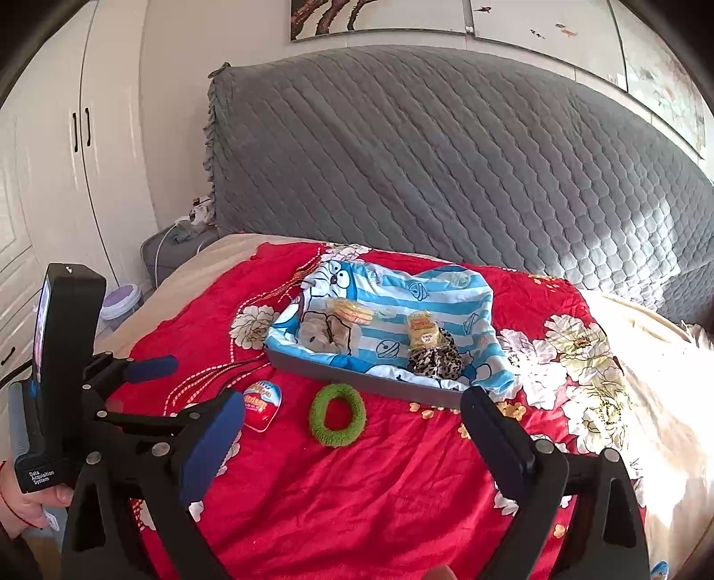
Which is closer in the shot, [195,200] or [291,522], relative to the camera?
[291,522]

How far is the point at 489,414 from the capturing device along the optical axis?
8.6 centimetres

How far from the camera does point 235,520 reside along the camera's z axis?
0.661ft

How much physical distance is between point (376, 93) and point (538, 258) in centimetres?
59.1

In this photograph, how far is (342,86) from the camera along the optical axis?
0.533 meters

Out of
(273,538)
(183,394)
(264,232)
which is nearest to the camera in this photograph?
(273,538)

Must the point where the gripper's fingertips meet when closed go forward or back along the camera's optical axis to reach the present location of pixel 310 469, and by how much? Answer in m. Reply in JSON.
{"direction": "forward", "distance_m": 0.126}

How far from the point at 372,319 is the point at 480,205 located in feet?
1.386

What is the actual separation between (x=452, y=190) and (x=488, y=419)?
2.086ft

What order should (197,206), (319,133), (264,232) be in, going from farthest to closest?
(197,206), (264,232), (319,133)

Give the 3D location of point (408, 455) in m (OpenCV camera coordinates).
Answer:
(0.059, 0.156, 0.265)

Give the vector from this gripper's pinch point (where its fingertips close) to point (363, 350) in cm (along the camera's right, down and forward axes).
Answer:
(1.2, 1.9, 26.9)

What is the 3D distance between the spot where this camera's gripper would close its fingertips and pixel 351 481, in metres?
0.180

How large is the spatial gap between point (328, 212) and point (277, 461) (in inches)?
24.54

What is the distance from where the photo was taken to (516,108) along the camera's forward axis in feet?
1.428

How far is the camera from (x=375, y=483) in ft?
0.795

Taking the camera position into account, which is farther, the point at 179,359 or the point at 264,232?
the point at 264,232

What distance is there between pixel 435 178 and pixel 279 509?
70.0cm

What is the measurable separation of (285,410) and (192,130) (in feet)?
4.553

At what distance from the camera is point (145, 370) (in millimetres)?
178

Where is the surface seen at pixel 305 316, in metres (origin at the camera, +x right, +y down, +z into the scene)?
(-0.078, 0.007, 0.426)

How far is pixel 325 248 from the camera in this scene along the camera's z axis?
641 mm

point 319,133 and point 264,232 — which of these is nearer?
point 319,133

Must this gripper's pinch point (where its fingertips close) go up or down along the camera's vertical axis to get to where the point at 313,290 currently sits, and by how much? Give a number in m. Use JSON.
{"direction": "up", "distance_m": 0.071}

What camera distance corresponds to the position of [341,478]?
24.6cm

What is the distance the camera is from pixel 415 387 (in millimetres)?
307

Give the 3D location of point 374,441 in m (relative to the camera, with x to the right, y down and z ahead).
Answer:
(0.022, 0.145, 0.282)
